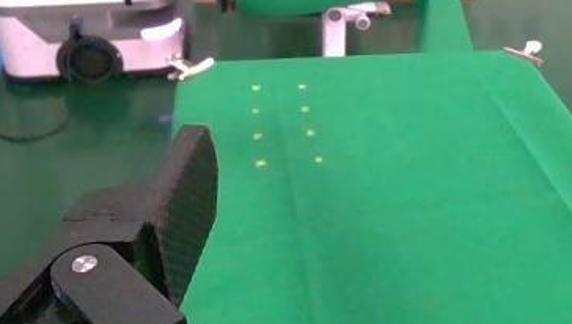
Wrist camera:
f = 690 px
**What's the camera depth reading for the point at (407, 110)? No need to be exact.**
966 mm

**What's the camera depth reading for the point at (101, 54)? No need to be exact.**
2041 mm

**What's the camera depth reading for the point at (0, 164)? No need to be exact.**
1789 mm

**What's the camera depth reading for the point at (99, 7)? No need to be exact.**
1995 mm

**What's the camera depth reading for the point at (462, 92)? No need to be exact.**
990 mm

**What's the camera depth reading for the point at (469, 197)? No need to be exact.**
813 mm

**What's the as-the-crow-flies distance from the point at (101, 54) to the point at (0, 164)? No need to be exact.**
433 mm

